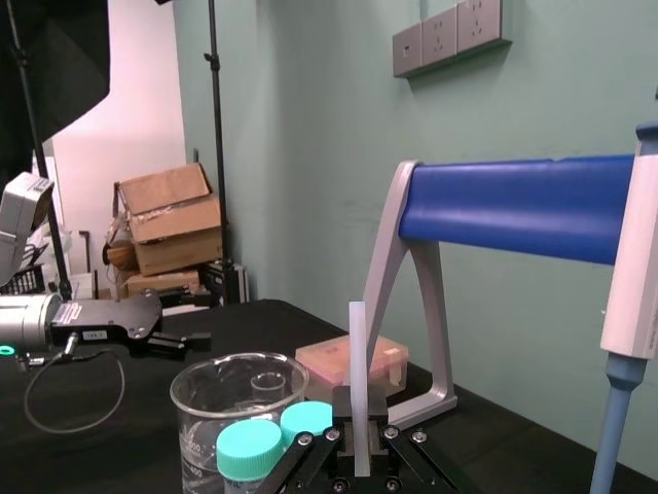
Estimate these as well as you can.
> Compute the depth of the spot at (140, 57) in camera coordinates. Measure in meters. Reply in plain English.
The spot at (140, 57) is at a depth of 2.354 m.
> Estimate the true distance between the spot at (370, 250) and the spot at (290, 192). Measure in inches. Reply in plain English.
The distance from the spot at (370, 250) to the spot at (290, 192) is 18.4 in.
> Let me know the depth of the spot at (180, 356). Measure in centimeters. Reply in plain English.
The spot at (180, 356) appears at a camera distance of 39.5 cm.
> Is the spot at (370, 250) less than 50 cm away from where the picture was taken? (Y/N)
N
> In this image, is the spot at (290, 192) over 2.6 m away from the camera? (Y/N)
N
